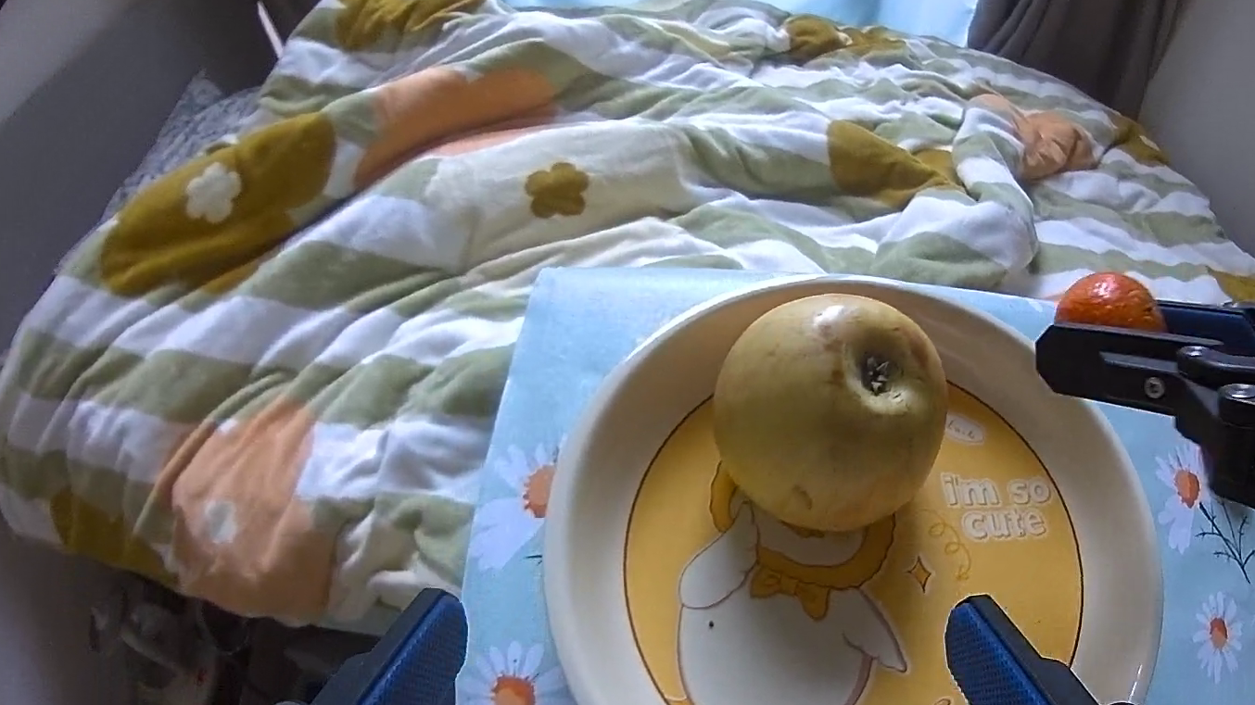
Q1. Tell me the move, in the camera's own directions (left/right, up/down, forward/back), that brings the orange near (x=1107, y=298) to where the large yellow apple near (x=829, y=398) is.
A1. 7.7cm left, then 2.8cm down, then 1.8cm forward

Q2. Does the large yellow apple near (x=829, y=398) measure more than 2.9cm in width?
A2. yes

